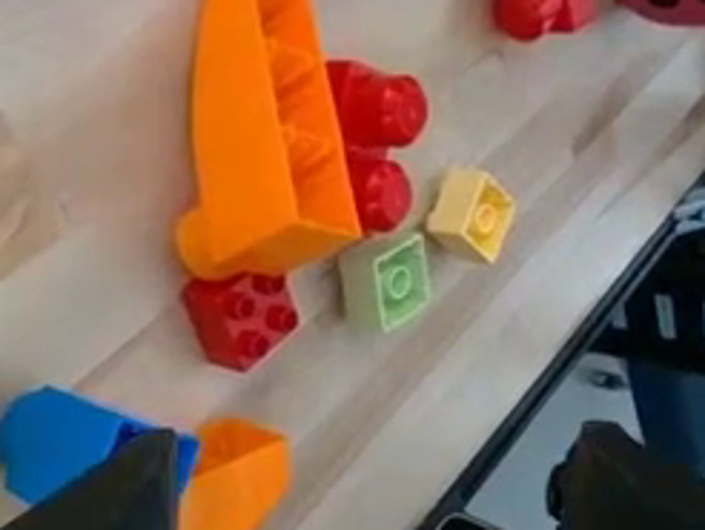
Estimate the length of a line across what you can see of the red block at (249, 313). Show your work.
True size ≈ 3.7 cm
Edges: (195, 333), (292, 298)
Apparent size = √((292 - 195)² + (333 - 298)²) = 103 px
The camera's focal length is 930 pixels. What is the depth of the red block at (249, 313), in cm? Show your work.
Distance = focal length × true size / apparent size = 930 × 3.7 / 103 = 33.4 cm
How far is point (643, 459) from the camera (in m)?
0.10
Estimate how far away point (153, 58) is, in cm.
30.0
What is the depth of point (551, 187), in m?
0.49
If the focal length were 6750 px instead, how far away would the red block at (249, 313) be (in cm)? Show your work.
Distance = focal length × true size / apparent size = 6750 × 3.7 / 103 = 242.5 cm
